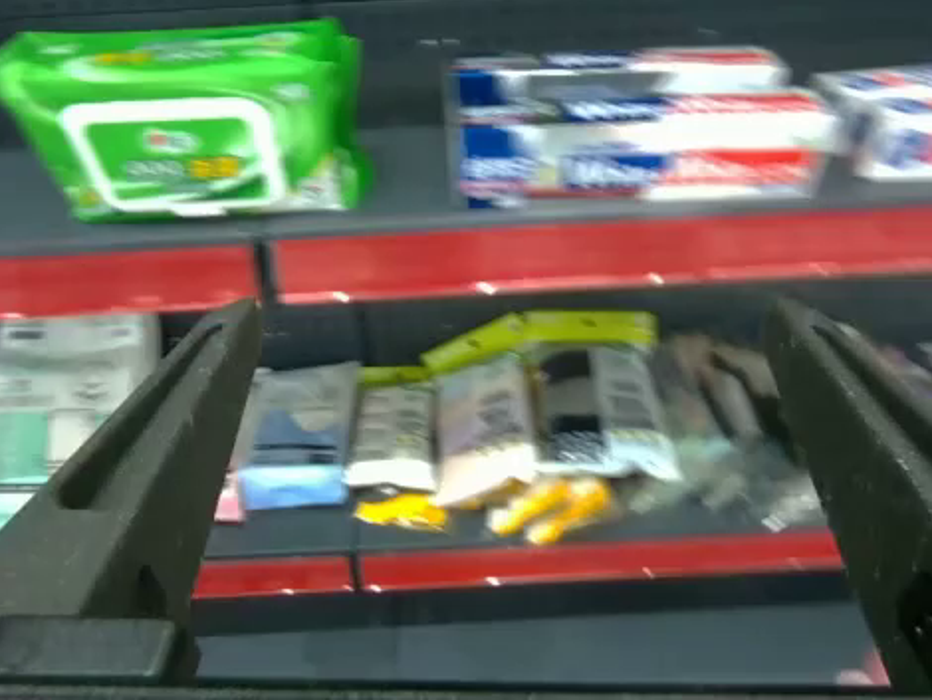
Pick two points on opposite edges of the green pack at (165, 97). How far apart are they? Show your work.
Actual size ≈ 10.9 cm
Edges: (162, 30), (171, 216)
Apparent size = √((171 - 162)² + (216 - 30)²) = 186 px
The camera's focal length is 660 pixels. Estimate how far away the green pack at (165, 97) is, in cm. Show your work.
Distance = focal length × actual size / apparent size = 660 × 10.9 / 186 = 38.7 cm
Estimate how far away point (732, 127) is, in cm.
38.5
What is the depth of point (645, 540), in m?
0.679
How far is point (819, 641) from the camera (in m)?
0.932
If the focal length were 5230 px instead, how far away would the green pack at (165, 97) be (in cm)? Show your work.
Distance = focal length × actual size / apparent size = 5230 × 10.9 / 186 = 306.5 cm
